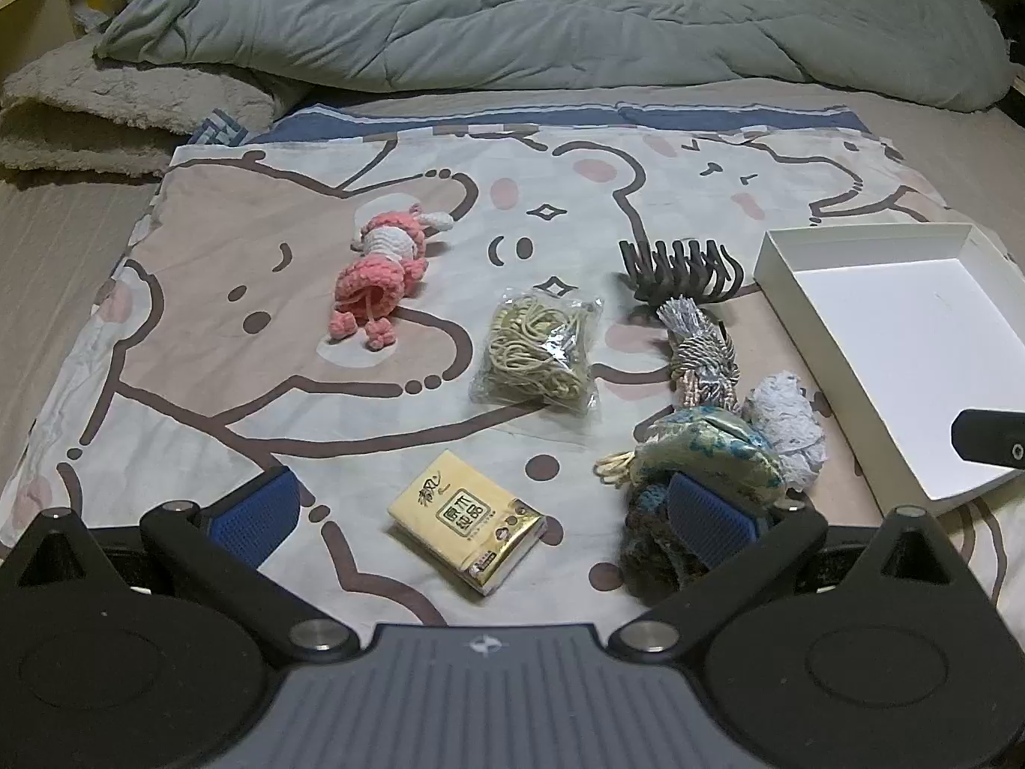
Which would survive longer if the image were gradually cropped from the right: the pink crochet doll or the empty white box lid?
the pink crochet doll
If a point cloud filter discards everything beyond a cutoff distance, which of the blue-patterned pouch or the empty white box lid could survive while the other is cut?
the blue-patterned pouch
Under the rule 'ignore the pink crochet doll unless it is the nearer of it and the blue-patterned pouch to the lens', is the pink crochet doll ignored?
yes
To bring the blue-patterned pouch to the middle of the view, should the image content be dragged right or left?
left
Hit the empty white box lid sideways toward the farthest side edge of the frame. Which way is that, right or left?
left
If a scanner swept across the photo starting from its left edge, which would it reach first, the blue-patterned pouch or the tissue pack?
the tissue pack
